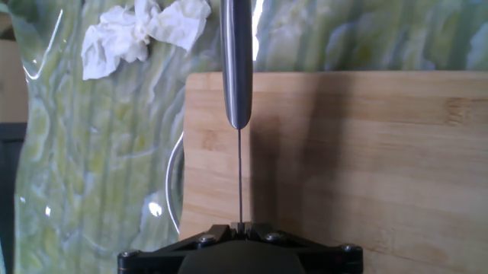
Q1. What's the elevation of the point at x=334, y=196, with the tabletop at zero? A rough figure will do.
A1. about 2 cm

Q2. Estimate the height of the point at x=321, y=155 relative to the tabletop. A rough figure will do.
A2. about 2 cm

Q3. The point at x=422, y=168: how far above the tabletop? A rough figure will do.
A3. about 2 cm

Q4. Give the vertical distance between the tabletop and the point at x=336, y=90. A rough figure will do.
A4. about 2 cm

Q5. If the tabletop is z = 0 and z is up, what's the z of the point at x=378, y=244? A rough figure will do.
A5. about 2 cm

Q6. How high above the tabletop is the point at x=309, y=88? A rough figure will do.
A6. about 2 cm

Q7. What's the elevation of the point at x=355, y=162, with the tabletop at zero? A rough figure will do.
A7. about 2 cm

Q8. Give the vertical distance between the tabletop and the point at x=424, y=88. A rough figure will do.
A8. about 2 cm

